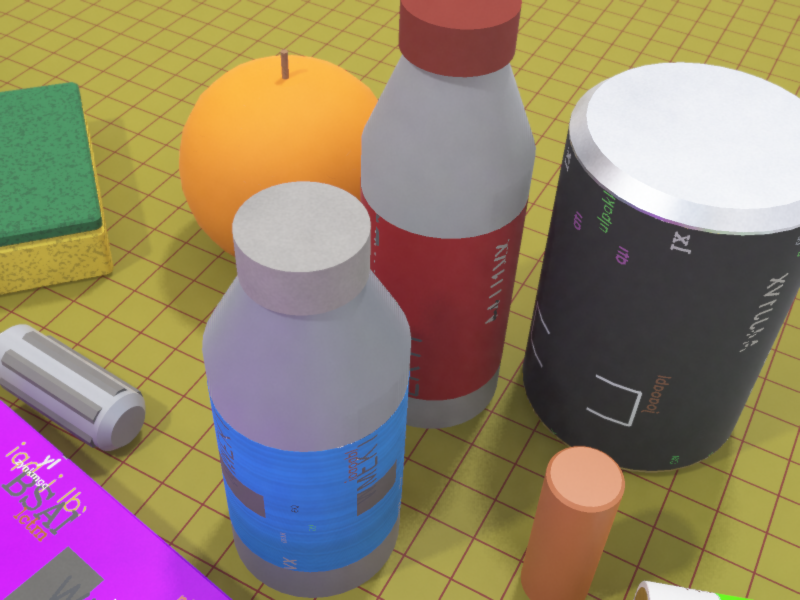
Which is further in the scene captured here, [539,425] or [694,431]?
[539,425]

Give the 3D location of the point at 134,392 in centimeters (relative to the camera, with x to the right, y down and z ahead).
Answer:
(-8.4, 2.9, 30.5)

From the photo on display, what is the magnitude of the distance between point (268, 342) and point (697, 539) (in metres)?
0.159

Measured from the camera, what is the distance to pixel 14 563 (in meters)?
0.255

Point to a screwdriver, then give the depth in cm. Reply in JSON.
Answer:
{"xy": [70, 388], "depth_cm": 30.2}

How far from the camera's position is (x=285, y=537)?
255mm

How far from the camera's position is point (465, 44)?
9.04 inches

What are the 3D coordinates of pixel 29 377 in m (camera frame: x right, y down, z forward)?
(-0.118, 0.025, 0.306)

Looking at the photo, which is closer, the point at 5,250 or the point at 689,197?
the point at 689,197

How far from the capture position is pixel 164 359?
339mm

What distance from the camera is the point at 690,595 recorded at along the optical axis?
0.818ft

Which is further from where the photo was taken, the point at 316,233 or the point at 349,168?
the point at 349,168

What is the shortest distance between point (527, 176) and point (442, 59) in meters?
0.045

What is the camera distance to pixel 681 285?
0.250 m

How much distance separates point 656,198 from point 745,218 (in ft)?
0.071

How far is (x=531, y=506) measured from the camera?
0.990 ft

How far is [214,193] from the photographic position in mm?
329

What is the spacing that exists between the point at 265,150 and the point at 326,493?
0.128 m
